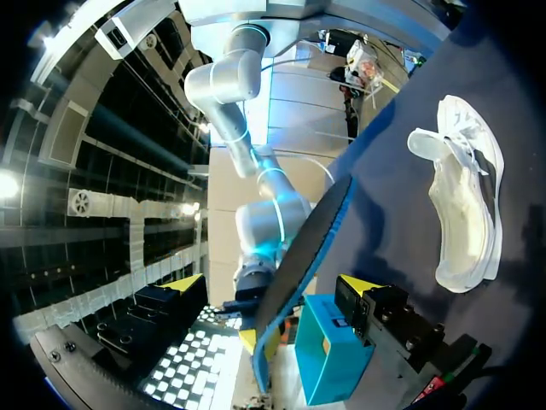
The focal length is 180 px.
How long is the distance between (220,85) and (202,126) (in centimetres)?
672.7

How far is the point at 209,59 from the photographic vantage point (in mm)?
4505

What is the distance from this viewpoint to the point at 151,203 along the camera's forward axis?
427.6 centimetres

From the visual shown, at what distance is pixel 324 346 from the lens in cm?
62.4

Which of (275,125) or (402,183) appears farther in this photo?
(275,125)

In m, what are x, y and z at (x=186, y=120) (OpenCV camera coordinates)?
(-2.848, -2.985, 5.036)

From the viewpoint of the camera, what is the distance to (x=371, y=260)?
46.4 centimetres

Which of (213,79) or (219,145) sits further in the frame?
(219,145)

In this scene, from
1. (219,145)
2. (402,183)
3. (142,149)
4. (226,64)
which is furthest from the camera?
(142,149)

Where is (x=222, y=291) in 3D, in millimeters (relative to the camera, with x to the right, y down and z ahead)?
(-738, 1235, 2439)

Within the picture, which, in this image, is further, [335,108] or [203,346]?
[203,346]

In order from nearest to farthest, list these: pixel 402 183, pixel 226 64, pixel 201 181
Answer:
pixel 226 64
pixel 402 183
pixel 201 181

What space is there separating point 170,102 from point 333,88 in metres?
4.549

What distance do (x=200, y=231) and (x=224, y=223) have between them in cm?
470.0

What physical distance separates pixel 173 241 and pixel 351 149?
629.0 cm

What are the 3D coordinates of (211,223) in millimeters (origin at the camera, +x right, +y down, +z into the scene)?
(-807, 189, 2321)

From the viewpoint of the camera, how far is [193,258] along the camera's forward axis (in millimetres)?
6430

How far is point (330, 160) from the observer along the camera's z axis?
86.57 inches

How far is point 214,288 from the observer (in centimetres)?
243.8

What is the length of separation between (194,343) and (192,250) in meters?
3.615

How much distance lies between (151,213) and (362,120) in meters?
5.324

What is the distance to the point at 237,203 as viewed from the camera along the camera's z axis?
2.271 meters

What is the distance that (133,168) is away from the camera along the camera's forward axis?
348.7cm
